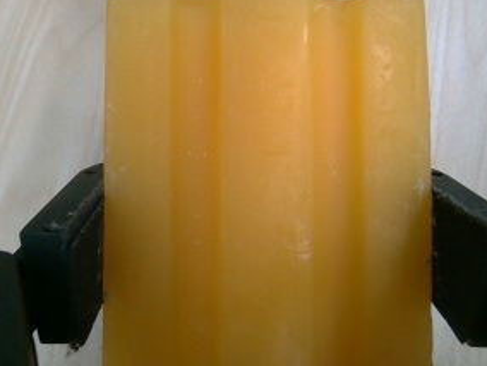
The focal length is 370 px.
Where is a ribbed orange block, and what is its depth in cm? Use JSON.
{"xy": [268, 193], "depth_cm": 7.3}
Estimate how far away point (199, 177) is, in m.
0.07
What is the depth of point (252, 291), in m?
0.07
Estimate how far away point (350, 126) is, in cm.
7.6
